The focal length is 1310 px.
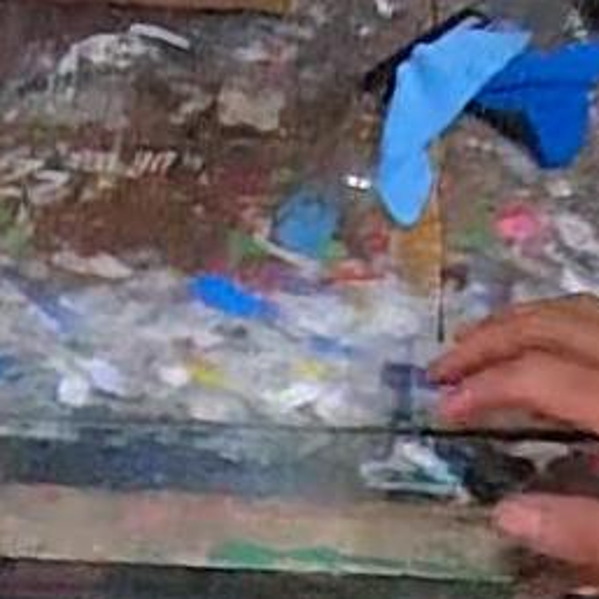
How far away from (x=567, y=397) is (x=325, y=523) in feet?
0.313

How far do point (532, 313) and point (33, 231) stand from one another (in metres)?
0.234

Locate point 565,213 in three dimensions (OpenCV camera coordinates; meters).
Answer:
(0.119, -0.039, 0.586)

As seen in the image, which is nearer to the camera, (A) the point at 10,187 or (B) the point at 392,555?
(B) the point at 392,555

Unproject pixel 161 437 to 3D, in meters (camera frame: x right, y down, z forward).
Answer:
(-0.054, 0.055, 0.520)

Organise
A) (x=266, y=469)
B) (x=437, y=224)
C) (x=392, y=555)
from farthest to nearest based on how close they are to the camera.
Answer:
(x=437, y=224) > (x=266, y=469) > (x=392, y=555)

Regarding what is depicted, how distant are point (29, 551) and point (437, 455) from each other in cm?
16.3

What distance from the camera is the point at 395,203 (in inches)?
23.17

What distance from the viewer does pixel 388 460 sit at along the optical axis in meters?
0.516

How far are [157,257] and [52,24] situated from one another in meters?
0.152

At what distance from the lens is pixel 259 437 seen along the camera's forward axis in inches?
20.56

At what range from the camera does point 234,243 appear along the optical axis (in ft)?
1.883

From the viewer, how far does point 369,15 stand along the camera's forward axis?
665 mm

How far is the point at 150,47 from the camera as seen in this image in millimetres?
639

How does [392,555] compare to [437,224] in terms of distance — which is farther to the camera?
[437,224]

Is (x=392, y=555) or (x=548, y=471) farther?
(x=548, y=471)

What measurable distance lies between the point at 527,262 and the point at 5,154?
240 mm

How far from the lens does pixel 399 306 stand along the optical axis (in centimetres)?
56.0

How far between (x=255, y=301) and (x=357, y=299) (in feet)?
0.145

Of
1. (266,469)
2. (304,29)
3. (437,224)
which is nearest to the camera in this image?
(266,469)

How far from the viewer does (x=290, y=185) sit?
592mm

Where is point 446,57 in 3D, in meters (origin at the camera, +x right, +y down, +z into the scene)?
(0.071, -0.117, 0.633)

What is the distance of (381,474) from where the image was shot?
0.512 meters
